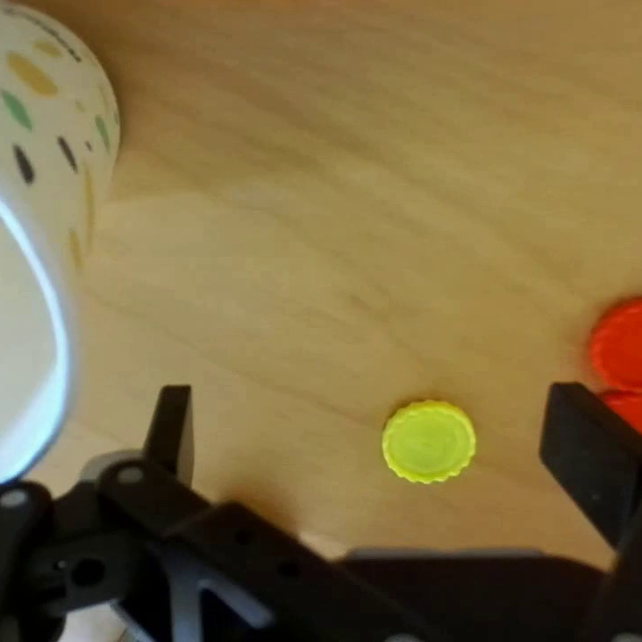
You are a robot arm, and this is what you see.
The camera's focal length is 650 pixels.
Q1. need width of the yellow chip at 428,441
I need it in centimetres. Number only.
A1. 3.2

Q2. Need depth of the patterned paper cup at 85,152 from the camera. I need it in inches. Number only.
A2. 5.4

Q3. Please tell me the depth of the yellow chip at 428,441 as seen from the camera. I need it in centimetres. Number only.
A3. 22.6

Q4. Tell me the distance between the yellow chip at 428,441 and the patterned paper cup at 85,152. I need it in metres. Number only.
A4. 0.151

